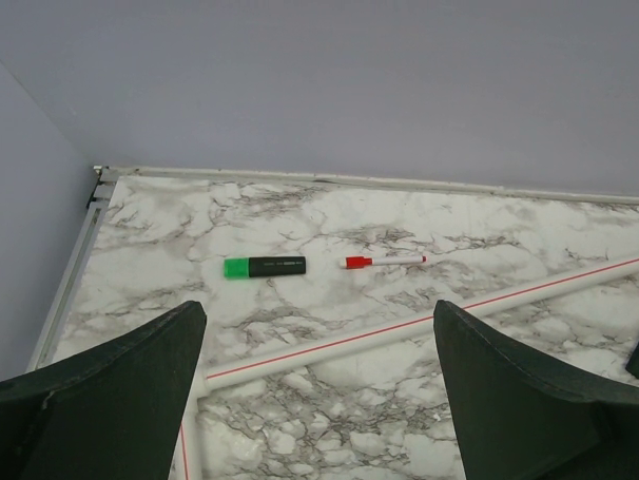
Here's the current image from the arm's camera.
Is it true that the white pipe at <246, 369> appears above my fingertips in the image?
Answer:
Nope.
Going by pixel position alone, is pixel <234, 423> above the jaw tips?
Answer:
Nope.
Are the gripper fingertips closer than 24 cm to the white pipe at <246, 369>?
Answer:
Nope.
